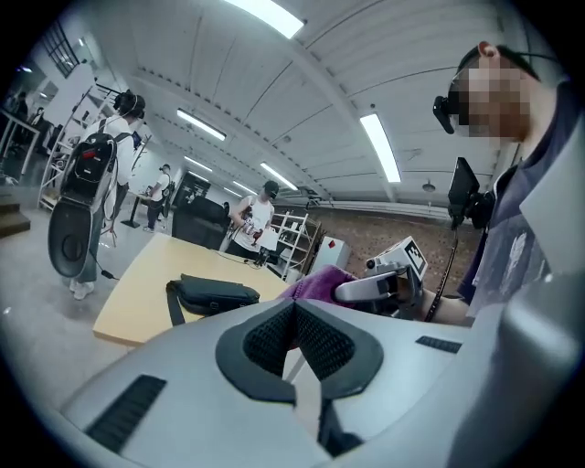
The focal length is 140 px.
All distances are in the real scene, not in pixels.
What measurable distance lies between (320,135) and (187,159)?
17.169ft

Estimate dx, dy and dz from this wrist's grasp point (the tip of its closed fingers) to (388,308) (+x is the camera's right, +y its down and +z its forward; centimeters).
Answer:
(13.9, 6.4, 6.2)

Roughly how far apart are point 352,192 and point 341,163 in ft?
3.70

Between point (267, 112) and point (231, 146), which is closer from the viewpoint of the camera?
point (267, 112)

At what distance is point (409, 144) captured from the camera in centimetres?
140.0

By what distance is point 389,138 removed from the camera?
1485 mm

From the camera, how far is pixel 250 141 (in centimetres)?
251.1

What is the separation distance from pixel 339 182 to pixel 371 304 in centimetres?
350.9

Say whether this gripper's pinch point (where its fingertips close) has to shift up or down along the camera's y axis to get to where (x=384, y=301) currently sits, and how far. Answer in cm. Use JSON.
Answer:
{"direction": "down", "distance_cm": 4.8}

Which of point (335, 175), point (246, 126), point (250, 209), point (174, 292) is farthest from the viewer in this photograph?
point (335, 175)

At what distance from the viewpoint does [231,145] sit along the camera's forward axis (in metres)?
3.31

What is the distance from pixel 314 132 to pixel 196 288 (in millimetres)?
2577

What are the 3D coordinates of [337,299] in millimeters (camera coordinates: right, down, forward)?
(55, 83, 158)

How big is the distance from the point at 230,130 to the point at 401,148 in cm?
307.1

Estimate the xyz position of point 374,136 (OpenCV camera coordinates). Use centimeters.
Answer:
(93.0, -110.3, 127.1)

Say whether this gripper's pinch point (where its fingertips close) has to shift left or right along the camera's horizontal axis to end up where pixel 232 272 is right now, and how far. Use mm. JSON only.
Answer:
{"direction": "left", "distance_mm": 412}

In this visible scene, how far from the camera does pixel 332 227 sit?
152.53 inches

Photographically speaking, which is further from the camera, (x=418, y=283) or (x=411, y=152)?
(x=411, y=152)

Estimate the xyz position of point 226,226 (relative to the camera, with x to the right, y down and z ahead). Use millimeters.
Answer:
(-661, -61, 1288)

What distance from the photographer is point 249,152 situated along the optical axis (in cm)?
339.8

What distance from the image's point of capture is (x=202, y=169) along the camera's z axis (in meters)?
4.75

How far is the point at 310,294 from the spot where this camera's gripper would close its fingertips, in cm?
5.4

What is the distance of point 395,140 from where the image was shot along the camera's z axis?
1.46m

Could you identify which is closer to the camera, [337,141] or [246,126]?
[337,141]

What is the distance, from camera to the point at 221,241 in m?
1.27

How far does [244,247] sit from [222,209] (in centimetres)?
44.8

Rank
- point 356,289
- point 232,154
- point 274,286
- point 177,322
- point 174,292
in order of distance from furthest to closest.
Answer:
point 232,154 → point 274,286 → point 174,292 → point 177,322 → point 356,289
